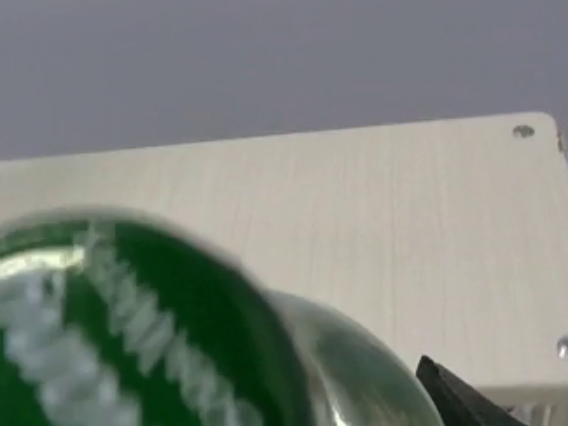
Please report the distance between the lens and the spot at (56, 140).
about 62.7cm

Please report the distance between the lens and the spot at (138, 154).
about 46.3cm

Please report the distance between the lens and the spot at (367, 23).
about 52.3cm

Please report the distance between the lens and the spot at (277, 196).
about 40.5cm

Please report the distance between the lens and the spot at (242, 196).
about 41.1cm

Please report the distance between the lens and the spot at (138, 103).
about 59.2cm

